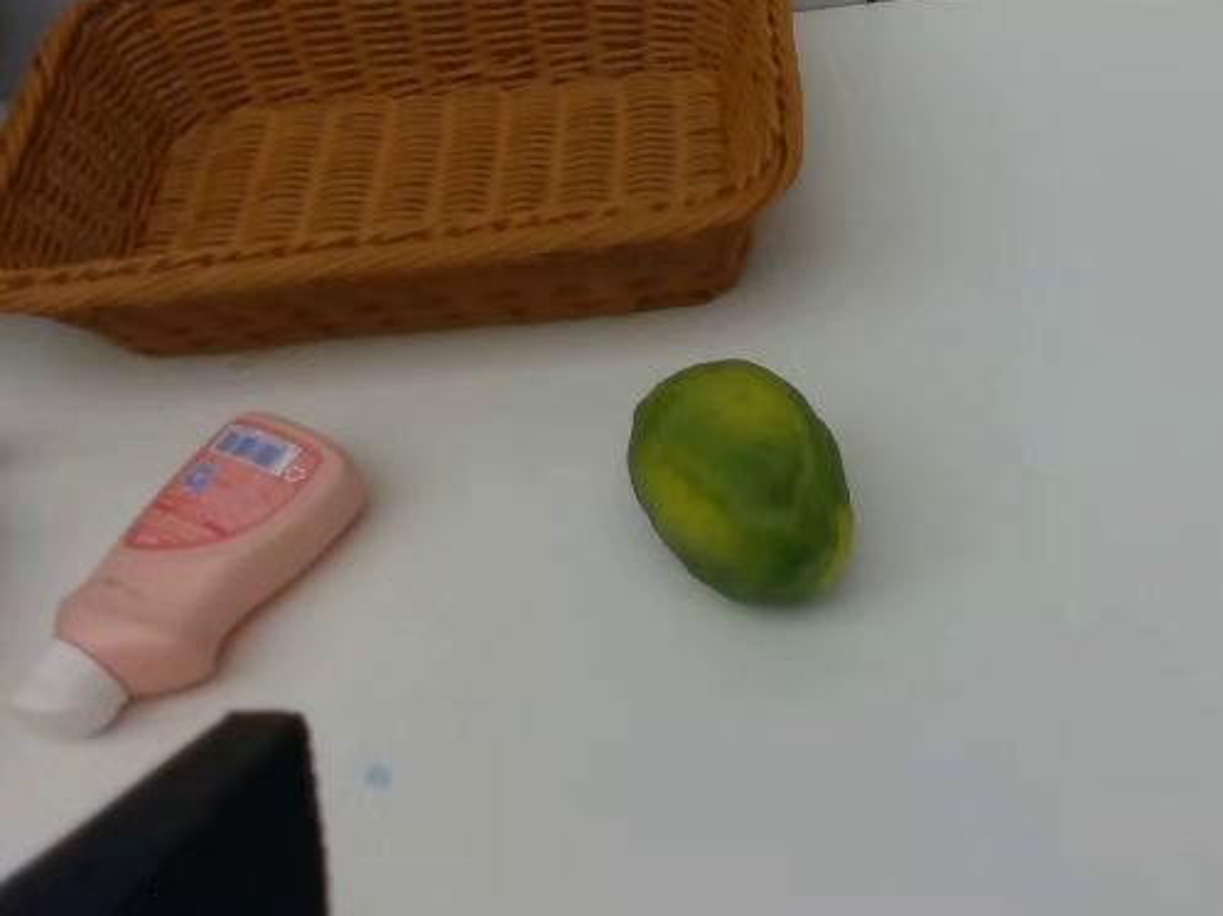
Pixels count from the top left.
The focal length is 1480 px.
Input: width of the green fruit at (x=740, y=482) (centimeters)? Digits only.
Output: 8.1
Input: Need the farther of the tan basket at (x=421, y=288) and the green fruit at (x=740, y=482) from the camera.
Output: tan basket
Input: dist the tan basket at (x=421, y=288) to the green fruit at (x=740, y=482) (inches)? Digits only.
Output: 6.4
